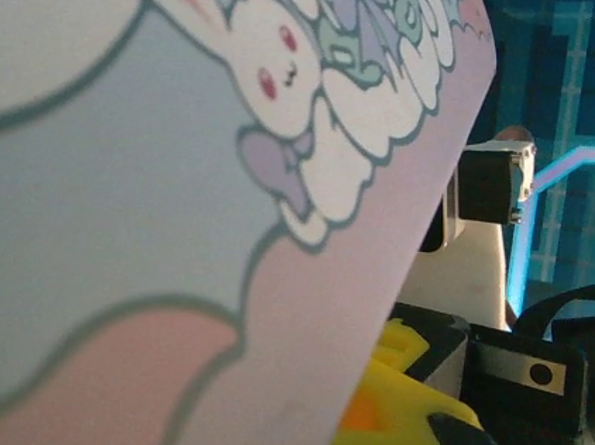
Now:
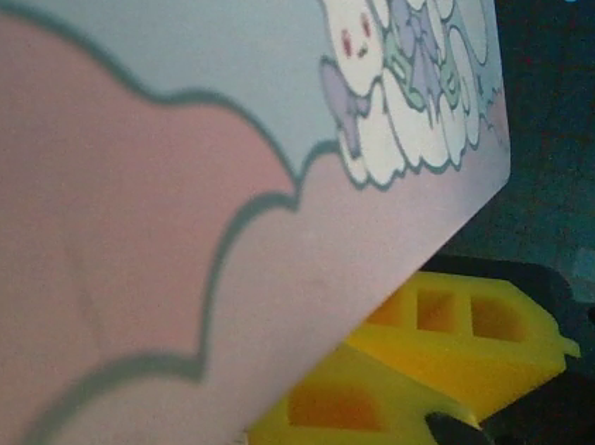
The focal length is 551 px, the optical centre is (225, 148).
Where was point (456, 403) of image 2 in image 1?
on the gripper
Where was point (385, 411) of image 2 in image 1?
on the gripper
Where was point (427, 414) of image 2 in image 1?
on the gripper
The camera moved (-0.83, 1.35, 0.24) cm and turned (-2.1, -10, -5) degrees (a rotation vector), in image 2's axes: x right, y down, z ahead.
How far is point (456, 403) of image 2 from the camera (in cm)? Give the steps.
Same point in image 1: it moves with the camera, so can't triangulate
Depth by eye ~ 6.4 cm
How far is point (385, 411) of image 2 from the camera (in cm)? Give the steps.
Same point in image 1: it moves with the camera, so can't triangulate
Depth by eye ~ 6.2 cm
